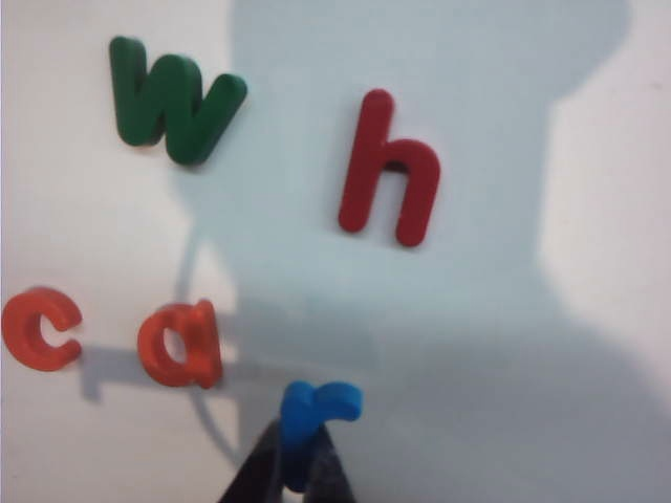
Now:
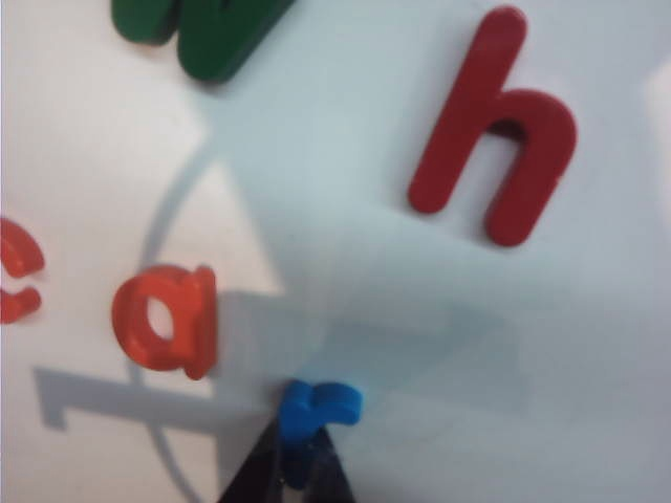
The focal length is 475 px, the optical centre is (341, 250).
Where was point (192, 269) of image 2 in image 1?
[194, 304]
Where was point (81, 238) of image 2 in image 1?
[108, 293]
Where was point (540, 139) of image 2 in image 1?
[416, 170]
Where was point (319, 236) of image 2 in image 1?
[284, 262]
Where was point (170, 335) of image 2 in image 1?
[183, 358]
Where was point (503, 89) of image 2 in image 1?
[388, 141]
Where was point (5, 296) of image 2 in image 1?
[51, 349]
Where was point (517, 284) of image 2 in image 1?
[430, 274]
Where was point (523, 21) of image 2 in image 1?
[390, 96]
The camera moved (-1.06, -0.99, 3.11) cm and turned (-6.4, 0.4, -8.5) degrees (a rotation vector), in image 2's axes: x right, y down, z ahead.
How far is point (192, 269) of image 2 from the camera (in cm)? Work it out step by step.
Same point in image 1: (194, 304)
Lens distortion: small
Without the rotation = (194, 304) rotated by (6.4, -0.4, 8.5) degrees = (189, 228)
Disparity in y = 228 - 269 = -41 px
Pixels from centre = 228 - 250 = -22 px
Depth = (focal length * move down - pixels from centre * move ahead) / disparity = (475 * (-0.99) - (-22) * 3.11) / (-41) = (-470.25 - (-68.42)) / (-41) = -401.83 / (-41) = 9.8 cm
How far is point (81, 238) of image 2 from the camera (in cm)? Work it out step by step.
Same point in image 1: (108, 293)
Lens distortion: small
Without the rotation = (108, 293) rotated by (6.4, -0.4, 8.5) degrees = (104, 205)
Disparity in y = 205 - 238 = -33 px
Pixels from centre = 205 - 250 = -45 px
Depth = (focal length * move down - pixels from centre * move ahead) / disparity = (475 * (-0.99) - (-45) * 3.11) / (-33) = (-470.25 - (-139.95)) / (-33) = -330.3 / (-33) = 10.0 cm
